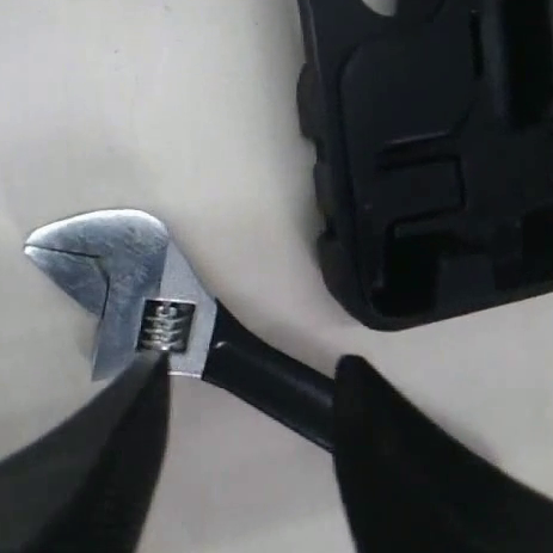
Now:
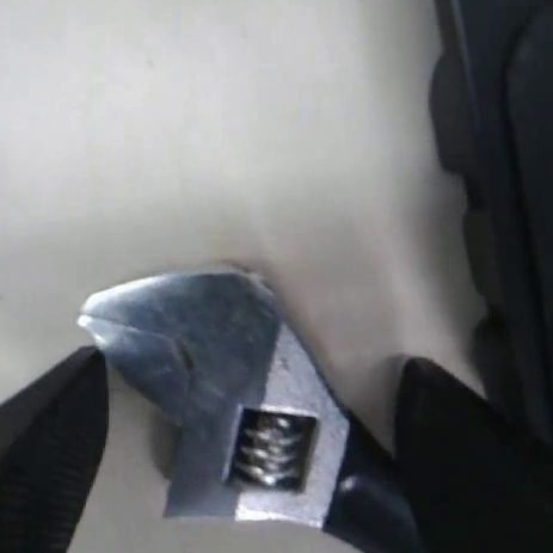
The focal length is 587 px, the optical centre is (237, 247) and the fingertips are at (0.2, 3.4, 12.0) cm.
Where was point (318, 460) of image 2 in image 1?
[197, 332]
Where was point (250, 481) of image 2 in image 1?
[151, 350]
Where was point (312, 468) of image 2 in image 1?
[193, 338]
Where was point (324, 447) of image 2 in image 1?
[201, 323]
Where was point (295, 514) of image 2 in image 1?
[182, 369]
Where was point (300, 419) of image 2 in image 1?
[184, 306]
